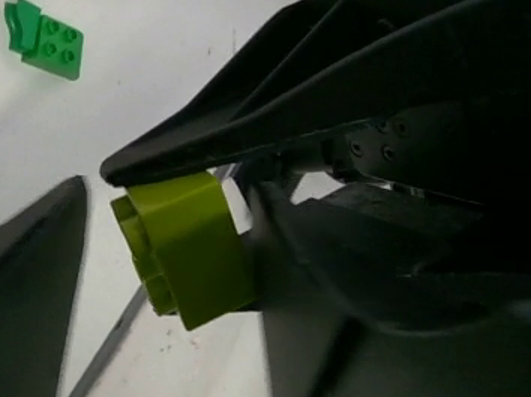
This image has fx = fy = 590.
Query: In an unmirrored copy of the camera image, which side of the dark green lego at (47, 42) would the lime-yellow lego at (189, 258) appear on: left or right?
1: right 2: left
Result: 1
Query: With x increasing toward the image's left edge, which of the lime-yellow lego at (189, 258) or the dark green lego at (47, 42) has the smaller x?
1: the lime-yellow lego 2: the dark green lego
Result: 1
